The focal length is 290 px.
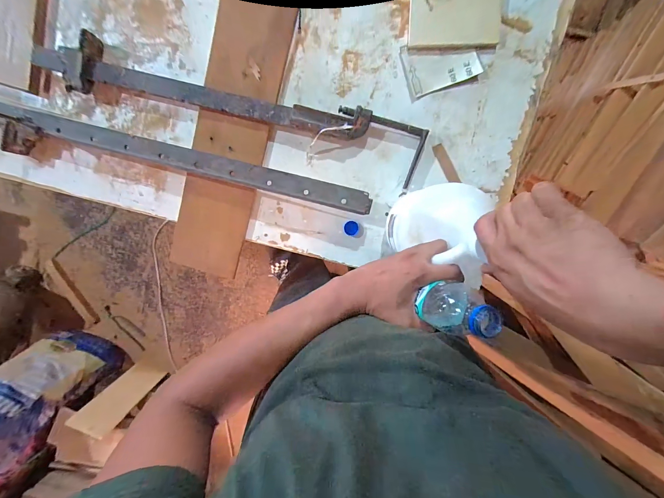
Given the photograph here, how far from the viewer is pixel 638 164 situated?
33.30 inches

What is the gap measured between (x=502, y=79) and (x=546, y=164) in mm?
660

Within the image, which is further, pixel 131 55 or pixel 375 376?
pixel 131 55

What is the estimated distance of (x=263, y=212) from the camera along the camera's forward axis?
2.019 ft

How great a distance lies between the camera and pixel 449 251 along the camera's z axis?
34.8 centimetres

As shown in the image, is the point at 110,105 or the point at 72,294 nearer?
the point at 110,105

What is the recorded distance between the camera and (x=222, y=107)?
1.884 feet

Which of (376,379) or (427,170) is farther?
(427,170)

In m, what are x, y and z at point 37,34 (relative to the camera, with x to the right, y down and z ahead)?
(-0.605, -0.442, 0.593)

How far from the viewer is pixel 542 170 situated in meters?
1.05

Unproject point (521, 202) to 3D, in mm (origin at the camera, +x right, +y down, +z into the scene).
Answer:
(171, -42, 259)

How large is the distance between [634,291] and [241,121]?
2.014 feet

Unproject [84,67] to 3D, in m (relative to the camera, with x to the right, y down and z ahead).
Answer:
(-0.498, -0.365, 0.580)

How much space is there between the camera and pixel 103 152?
62.0 cm

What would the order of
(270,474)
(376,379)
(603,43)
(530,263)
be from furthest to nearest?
(603,43) > (376,379) > (530,263) > (270,474)

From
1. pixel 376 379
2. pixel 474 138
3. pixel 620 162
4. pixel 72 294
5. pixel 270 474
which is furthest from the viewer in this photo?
pixel 72 294

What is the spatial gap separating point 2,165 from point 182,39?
0.54 metres

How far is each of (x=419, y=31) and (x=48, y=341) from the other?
1907mm

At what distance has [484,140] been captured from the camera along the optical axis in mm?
575

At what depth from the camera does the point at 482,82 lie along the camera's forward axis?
557 mm

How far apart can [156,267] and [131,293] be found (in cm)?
23.0

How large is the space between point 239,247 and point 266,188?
0.15 m

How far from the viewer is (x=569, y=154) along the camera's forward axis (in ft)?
3.10
